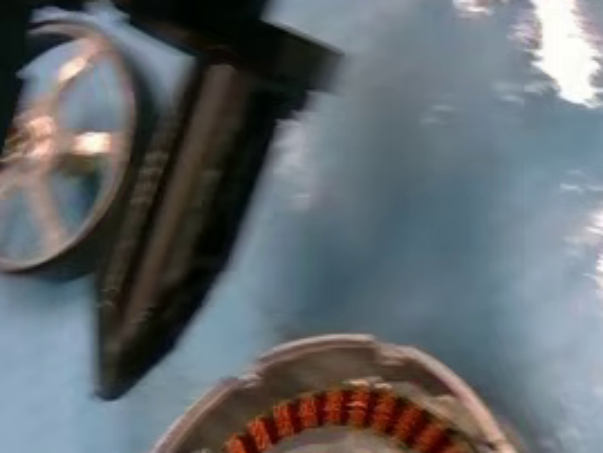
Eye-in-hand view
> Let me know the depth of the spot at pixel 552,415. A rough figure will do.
Around 16cm.
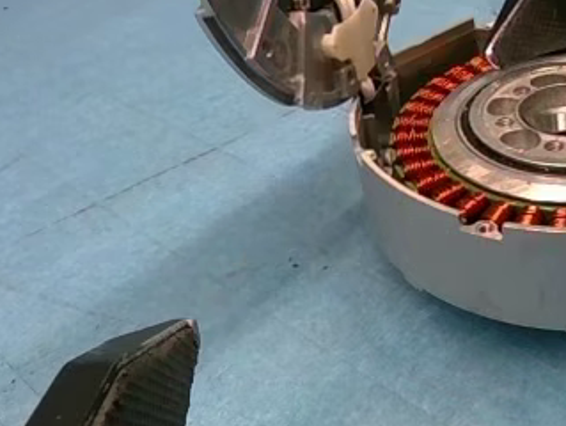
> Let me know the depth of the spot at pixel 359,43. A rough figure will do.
Around 15cm.
